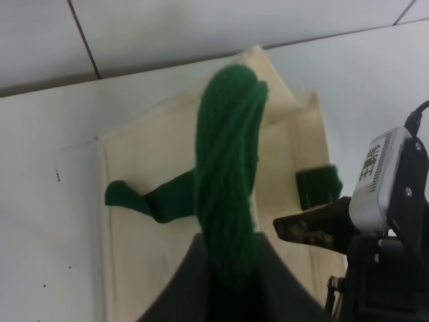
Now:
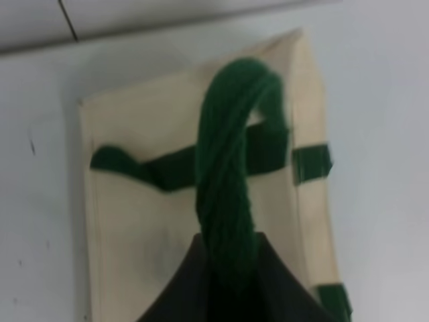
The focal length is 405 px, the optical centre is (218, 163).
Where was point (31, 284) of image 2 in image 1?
[53, 303]
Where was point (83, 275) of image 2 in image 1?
[101, 295]
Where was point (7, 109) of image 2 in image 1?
[35, 141]
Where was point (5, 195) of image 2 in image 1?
[31, 220]
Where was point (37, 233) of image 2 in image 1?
[59, 256]
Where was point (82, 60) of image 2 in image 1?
[104, 96]
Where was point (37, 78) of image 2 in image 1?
[63, 112]
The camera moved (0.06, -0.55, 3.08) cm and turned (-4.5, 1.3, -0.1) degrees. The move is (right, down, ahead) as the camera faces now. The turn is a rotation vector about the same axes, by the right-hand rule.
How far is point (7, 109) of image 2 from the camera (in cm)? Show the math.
In image 1: (35, 141)
Lens distortion: small
With the camera's turn undone = (35, 141) rotated by (4.5, -1.3, 0.1) degrees = (22, 108)
Parallax in x = 22 - 7 = 15 px
Pixels from centre = 22 - 218 = -196 px
Depth = (focal length · move right - pixels from centre · move ahead) / parallax = (405 · 0.06 - (-196) · 3.08) / 15 = (24.3 - (-603.68)) / 15 = 627.98 / 15 = 41.9 cm
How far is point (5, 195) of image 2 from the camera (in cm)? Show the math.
In image 1: (31, 220)
Lens distortion: small
With the camera's turn undone = (31, 220) rotated by (4.5, -1.3, 0.1) degrees = (21, 188)
Parallax in x = 21 - 5 = 16 px
Pixels from centre = 21 - 218 = -197 px
Depth = (focal length · move right - pixels from centre · move ahead) / parallax = (405 · 0.06 - (-197) · 3.08) / 16 = (24.3 - (-606.76)) / 16 = 631.06 / 16 = 39.4 cm
